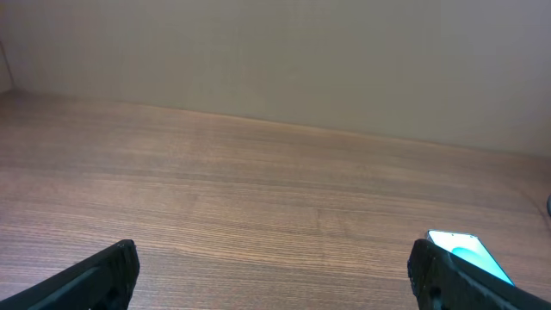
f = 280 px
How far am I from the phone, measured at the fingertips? 36.0 centimetres
